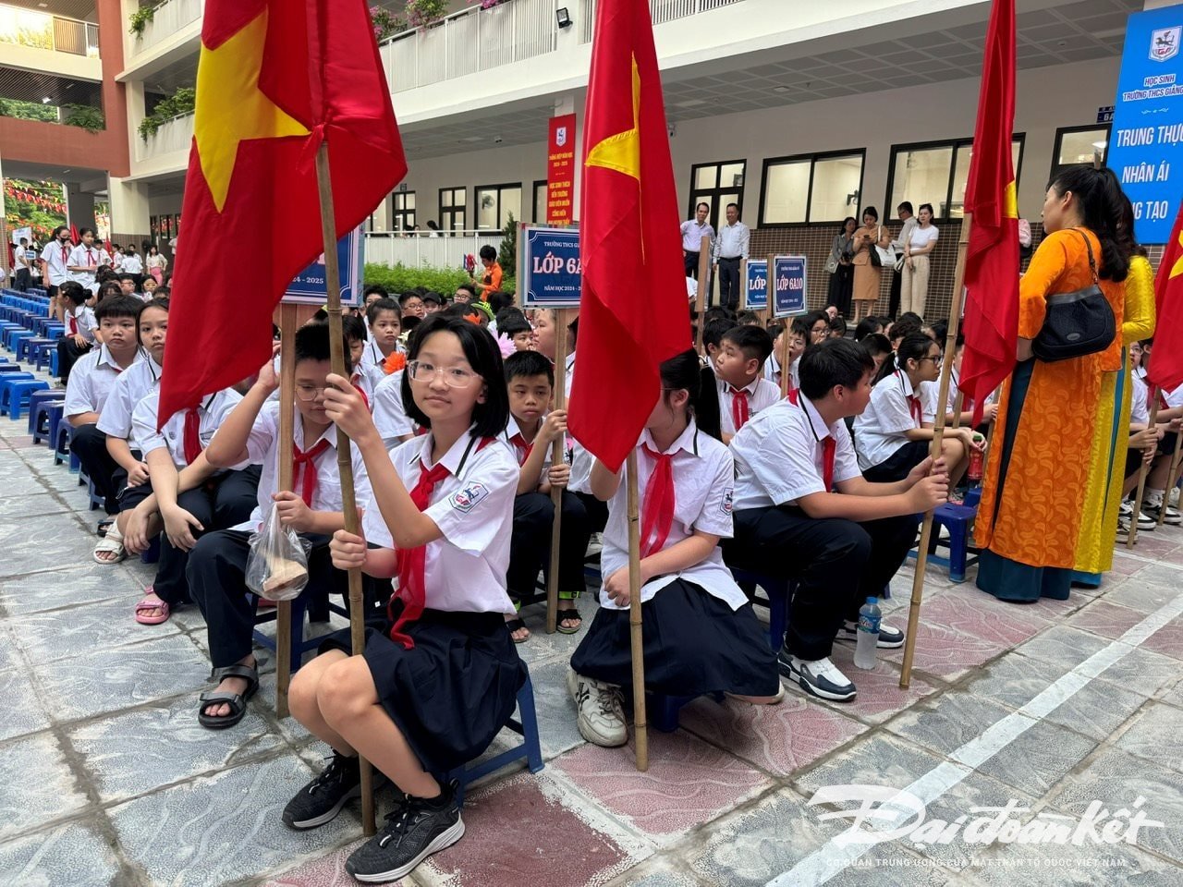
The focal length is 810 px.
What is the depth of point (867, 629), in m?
3.354
